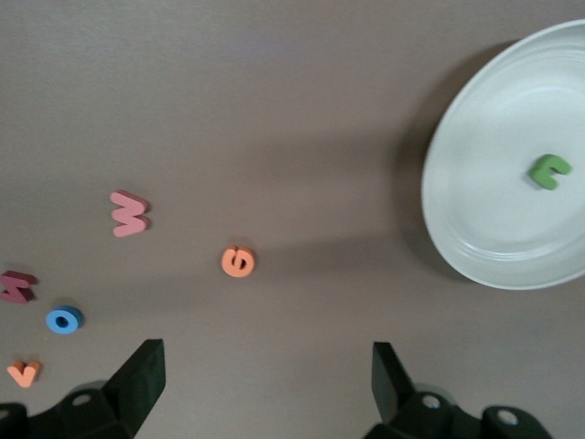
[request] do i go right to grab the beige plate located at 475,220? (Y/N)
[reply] Y
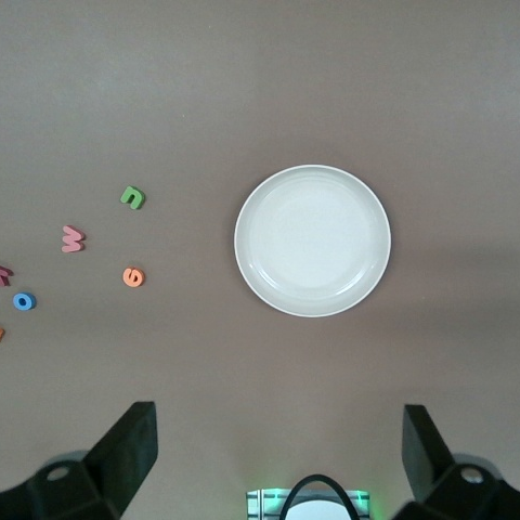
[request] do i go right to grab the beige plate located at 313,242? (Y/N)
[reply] Y
